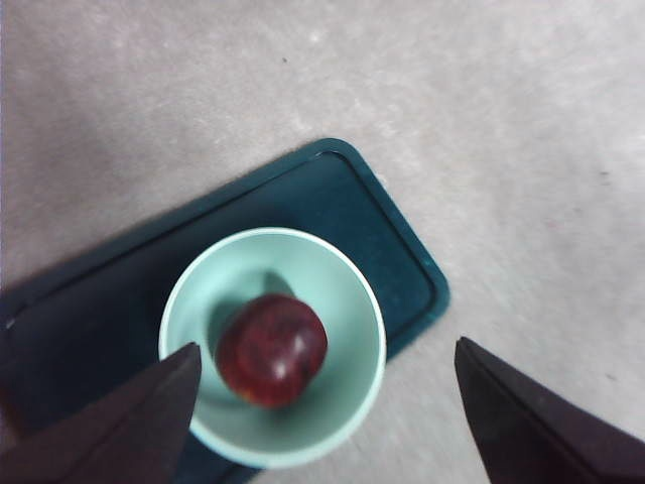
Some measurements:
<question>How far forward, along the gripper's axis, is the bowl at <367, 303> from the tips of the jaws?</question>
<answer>5.4 in</answer>
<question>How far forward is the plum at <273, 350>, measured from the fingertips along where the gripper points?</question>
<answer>4.0 in</answer>
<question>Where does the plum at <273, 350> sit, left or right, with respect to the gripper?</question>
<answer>left</answer>
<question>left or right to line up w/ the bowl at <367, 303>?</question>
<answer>right</answer>
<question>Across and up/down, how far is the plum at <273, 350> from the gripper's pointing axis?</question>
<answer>left 1.2 in / down 2.7 in</answer>
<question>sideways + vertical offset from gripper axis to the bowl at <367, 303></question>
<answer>right 0.8 in / down 2.3 in</answer>
